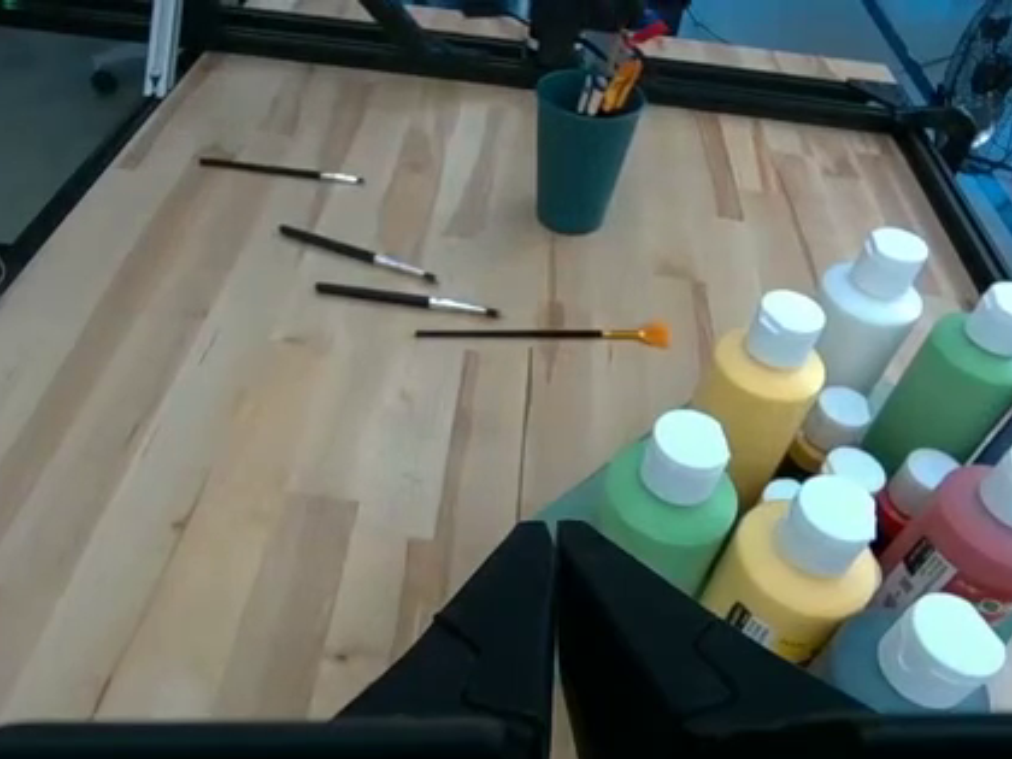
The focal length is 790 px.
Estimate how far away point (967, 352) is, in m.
0.354
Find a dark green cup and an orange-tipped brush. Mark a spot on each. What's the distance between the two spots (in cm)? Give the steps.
Dark green cup: at (581, 143), depth ~ 56.2 cm
Orange-tipped brush: at (651, 333), depth ~ 55.7 cm
Difference in the image plane ~ 14.6 cm
Depth difference = 56.2 - 55.7 = 0.5 cm
Total distance = sqrt(difference in the image plane**2 + depth difference**2) = sqrt(14.6**2 + 0.5**2) = 14.6 cm
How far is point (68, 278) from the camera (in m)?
0.543
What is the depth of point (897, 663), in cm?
22.9
